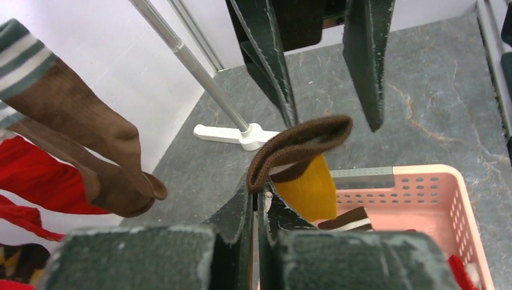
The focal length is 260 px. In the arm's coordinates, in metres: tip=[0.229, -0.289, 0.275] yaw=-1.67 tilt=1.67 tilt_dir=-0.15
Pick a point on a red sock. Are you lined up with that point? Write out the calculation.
Red sock: at (41, 179)
Going straight down, the gripper lands: below the image
Error right in the image ≈ -0.348 m
Error up in the image ≈ 0.135 m
Image right, in the arm's axes = (cos(yaw), sin(yaw)) = (cos(-1.67), sin(-1.67)) = (-0.099, -0.995)
Image up, in the arm's axes = (-sin(yaw), cos(yaw)) = (0.995, -0.099)
Move = error right × image right + error up × image up = -0.348 × (-0.099, -0.995) + 0.135 × (0.995, -0.099) = (0.169, 0.333) m
Target = tip + move = (0.229, -0.289) + (0.169, 0.333) = (0.398, 0.044) m
Distance to move = √(0.169² + 0.333²) = 0.373 m
Lined up (within 0.02 m)? 0.373 ≥ 0.02, so no
